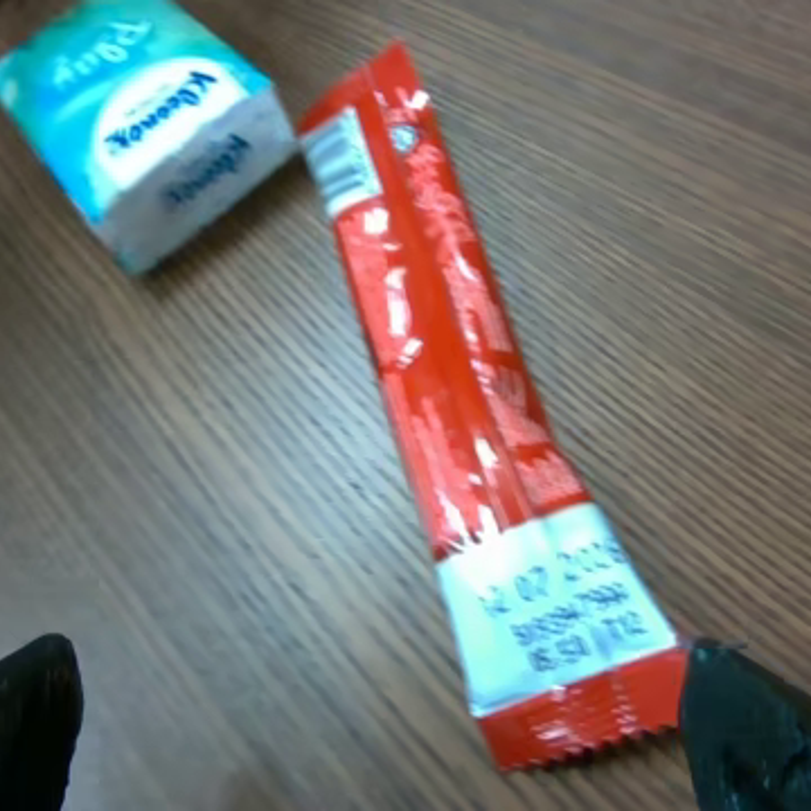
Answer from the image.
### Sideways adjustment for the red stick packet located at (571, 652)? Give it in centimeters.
My estimate is 2.9 cm right.

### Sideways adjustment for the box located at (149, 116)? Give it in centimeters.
My estimate is 5.2 cm left.

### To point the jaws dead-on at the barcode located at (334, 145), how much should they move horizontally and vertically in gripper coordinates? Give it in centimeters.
Shift 1.2 cm left and 5.5 cm up.

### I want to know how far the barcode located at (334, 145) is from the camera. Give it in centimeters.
Close to 17.3 cm.

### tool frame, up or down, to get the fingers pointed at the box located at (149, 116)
It's up.

